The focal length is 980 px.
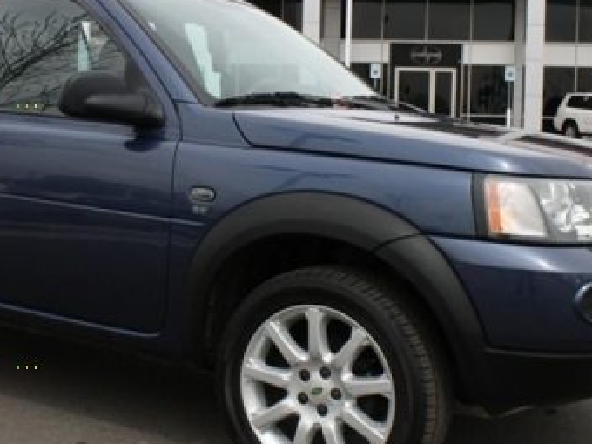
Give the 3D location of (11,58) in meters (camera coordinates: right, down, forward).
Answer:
(-1.23, -0.71, 4.15)

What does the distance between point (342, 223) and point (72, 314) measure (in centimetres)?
125

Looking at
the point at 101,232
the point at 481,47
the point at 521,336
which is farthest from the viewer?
the point at 481,47

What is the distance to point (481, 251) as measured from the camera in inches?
123

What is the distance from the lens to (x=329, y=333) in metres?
3.45

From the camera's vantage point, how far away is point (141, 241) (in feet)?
11.9

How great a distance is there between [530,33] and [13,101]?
28489 mm

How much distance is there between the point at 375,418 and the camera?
3.39m

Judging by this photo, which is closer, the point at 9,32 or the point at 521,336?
the point at 521,336

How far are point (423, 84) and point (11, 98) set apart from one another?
104ft

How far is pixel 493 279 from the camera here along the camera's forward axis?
312 cm

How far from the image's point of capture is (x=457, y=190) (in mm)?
3180

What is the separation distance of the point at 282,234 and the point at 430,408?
75 centimetres

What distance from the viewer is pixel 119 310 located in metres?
3.75

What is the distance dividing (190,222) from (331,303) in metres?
0.61

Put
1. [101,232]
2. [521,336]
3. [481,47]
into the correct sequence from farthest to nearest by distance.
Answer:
[481,47] → [101,232] → [521,336]

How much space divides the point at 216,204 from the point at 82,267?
2.17 ft

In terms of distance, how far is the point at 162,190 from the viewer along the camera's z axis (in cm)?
359

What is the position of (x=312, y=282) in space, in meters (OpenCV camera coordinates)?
(0.05, 0.21, 3.34)

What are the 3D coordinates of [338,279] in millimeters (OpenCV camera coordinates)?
(142, 192, 3323)

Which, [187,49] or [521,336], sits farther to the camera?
[187,49]

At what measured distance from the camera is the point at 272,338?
3.44 metres

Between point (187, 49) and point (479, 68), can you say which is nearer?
point (187, 49)
